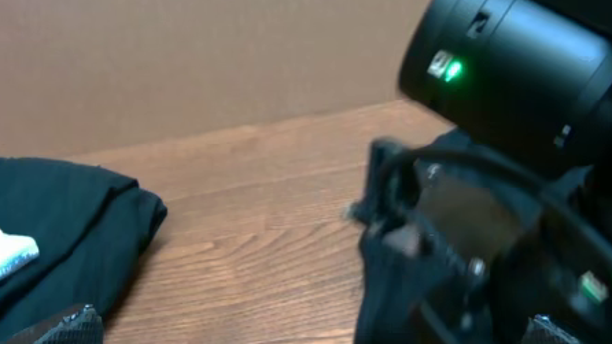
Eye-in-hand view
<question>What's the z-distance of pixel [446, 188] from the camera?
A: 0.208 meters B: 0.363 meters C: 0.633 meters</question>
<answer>A: 0.208 meters</answer>
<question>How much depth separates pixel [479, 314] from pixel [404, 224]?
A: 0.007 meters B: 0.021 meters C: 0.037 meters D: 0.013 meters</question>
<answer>C: 0.037 meters</answer>
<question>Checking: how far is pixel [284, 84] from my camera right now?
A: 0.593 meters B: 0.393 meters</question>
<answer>A: 0.593 meters</answer>
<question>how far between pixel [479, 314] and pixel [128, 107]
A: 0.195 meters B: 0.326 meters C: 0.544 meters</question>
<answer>C: 0.544 meters</answer>
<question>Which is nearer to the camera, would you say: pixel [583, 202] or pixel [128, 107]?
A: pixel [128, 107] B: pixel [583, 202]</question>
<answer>B: pixel [583, 202]</answer>
